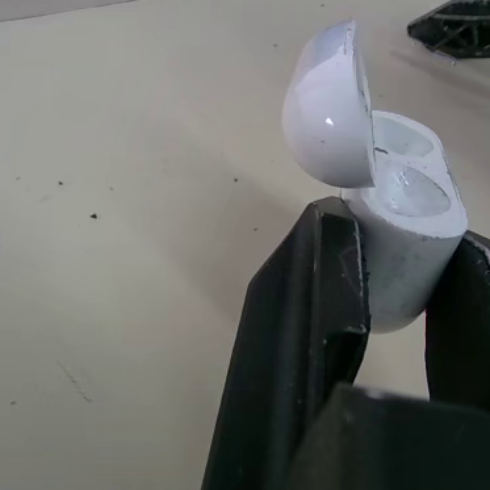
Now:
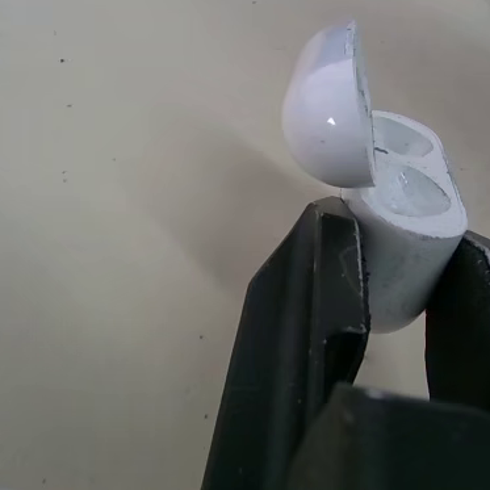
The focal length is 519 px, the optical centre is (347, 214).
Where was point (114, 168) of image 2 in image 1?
hidden
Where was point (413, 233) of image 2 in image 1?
moved
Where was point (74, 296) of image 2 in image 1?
hidden
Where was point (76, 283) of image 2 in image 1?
hidden
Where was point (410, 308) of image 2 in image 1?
on the gripper
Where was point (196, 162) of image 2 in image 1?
hidden
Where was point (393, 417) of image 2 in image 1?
on the gripper
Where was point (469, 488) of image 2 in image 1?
on the gripper
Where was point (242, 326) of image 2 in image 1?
on the gripper
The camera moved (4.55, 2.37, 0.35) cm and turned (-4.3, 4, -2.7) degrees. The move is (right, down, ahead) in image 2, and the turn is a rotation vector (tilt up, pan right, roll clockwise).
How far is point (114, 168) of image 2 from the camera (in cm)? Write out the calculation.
Same point in image 1: hidden, so can't triangulate
Estimated depth ~ 13.7 cm
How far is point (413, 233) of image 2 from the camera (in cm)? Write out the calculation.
Same point in image 1: it moved, so can't triangulate
Estimated depth ~ 7.6 cm
